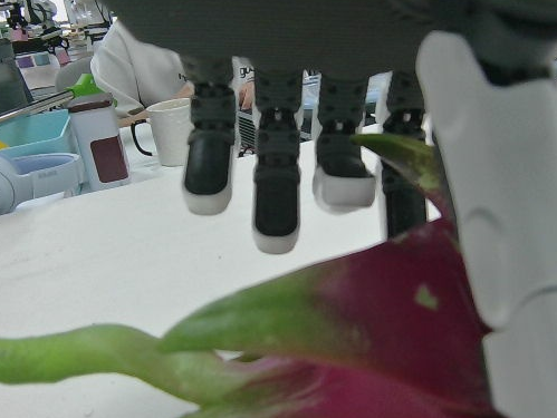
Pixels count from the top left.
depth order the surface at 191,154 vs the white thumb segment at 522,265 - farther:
the surface at 191,154
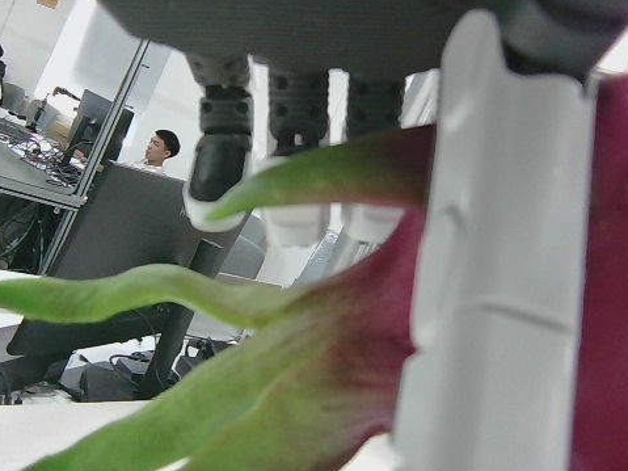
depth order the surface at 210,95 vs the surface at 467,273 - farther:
the surface at 210,95
